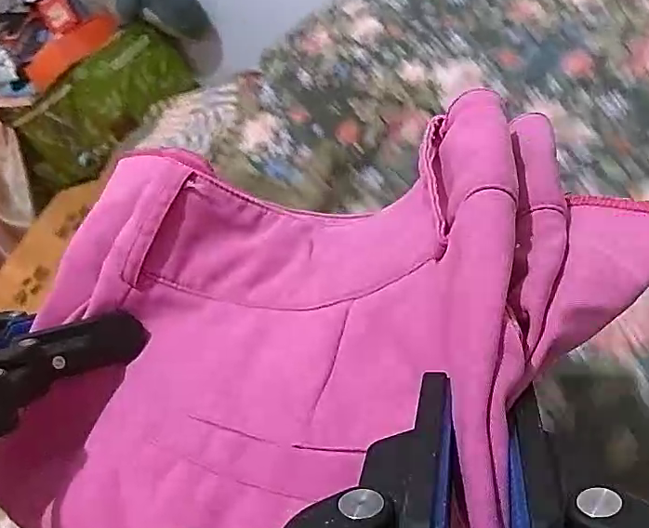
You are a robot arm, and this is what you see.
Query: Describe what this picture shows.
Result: Black gripper jaws are holding up a piece of bright clothing in front of a floral-patterned fabric, with some clutter in the background.
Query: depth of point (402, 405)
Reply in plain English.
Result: The depth is 14.9cm.
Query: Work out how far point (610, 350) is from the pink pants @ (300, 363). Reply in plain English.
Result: Approximately 16.3cm.
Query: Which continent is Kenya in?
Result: Kenya is in Africa.
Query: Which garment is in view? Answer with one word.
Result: Pants
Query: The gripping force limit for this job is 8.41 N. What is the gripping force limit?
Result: The gripping force limit is 8.41 N.
